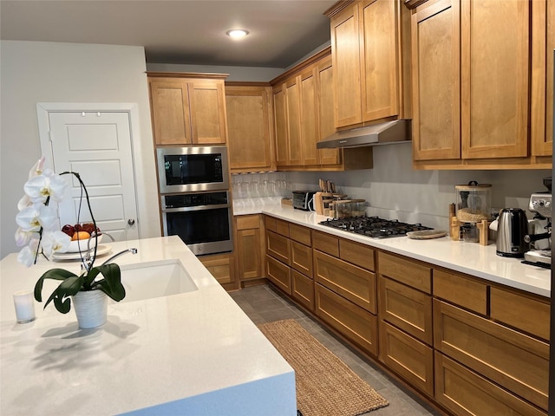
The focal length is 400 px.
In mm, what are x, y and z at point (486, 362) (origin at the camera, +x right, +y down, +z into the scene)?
(929, 689, 1790)

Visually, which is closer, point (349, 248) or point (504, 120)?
point (504, 120)

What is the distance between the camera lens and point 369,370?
105 inches

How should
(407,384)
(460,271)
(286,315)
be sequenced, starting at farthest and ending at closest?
(286,315), (407,384), (460,271)

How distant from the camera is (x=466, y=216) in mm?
2350

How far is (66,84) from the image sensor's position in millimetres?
3785

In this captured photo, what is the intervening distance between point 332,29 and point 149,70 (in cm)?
243

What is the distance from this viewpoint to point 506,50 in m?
1.85

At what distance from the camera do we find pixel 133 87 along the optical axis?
13.1 ft

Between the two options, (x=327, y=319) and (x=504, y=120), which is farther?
(x=327, y=319)

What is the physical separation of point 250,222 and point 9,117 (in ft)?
8.27

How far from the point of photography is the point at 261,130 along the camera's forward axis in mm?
4875

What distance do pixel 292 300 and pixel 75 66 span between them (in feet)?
10.1

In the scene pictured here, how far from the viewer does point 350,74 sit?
9.94ft

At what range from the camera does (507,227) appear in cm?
194

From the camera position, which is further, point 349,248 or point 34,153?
point 34,153

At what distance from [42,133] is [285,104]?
245cm

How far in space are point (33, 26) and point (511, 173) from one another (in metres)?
3.69

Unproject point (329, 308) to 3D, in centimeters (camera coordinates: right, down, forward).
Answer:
(42, 81, 322)

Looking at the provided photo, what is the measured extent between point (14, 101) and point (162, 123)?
1313 millimetres

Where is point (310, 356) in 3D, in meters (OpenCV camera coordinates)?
(0.24, 1.07, 2.88)

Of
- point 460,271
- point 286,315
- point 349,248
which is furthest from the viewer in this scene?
point 286,315

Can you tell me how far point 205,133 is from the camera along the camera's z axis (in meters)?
4.34
